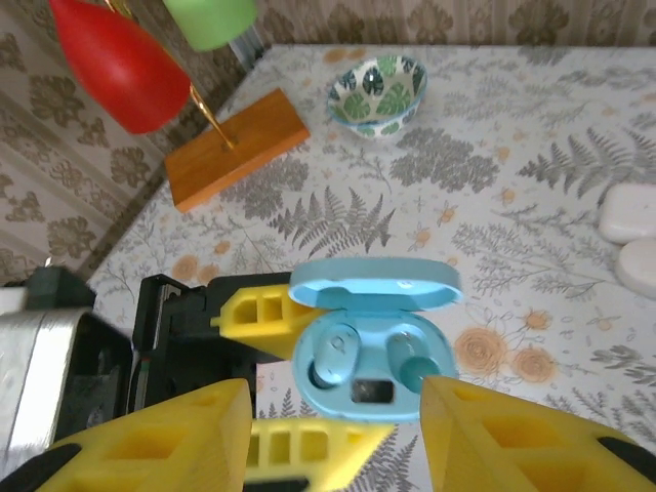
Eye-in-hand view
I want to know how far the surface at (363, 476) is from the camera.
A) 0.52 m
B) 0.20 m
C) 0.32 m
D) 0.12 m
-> C)
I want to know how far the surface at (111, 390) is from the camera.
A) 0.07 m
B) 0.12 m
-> B)
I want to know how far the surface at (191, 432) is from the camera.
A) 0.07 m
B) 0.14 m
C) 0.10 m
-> A)
